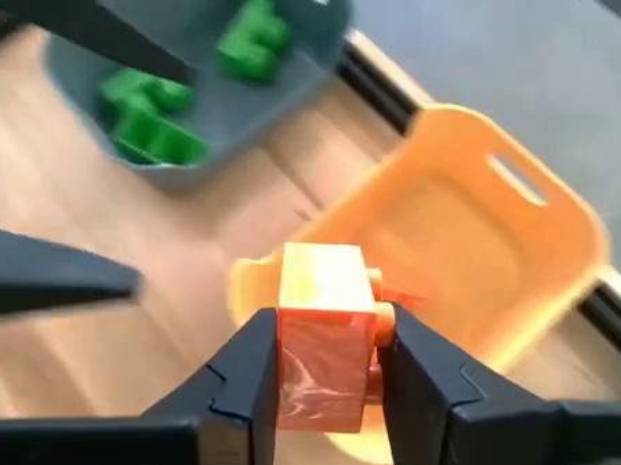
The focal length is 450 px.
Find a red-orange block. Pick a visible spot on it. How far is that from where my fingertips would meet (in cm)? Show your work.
Where the fingertips would meet: pixel (323, 326), depth: about 10.9 cm
Red-orange block: pixel (324, 297), depth: about 9.1 cm
Forward = object depth - fingertip depth = 9.1 - 10.9 = -1.8 cm
Right of the fingertips: about -0.1 cm
Down from the fingertips: about -0.9 cm
Distance = sqrt(forward^2 + right^2 + down^2) = sqrt((-1.8)^2 + (-0.1)^2 + (-0.9)^2) = 2.0 cm
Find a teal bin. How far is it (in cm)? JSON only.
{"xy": [94, 71], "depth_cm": 35.6}
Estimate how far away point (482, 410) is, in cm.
5.9
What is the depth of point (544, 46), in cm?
126.1
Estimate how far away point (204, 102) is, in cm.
38.5
